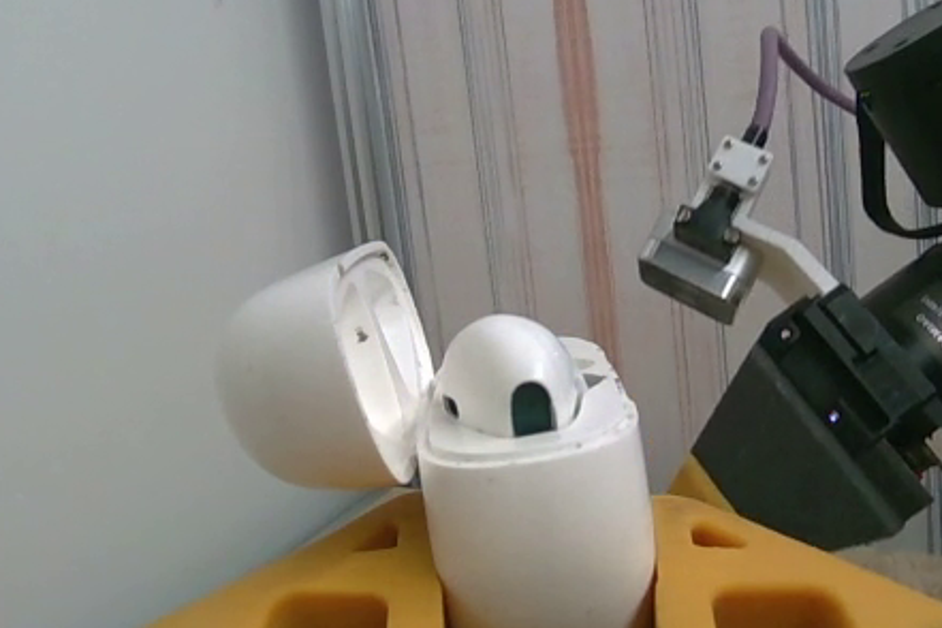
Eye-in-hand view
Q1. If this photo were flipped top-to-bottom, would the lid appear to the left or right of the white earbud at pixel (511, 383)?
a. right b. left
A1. b. left

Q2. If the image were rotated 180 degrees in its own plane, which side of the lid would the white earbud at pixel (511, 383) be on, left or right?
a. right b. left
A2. b. left

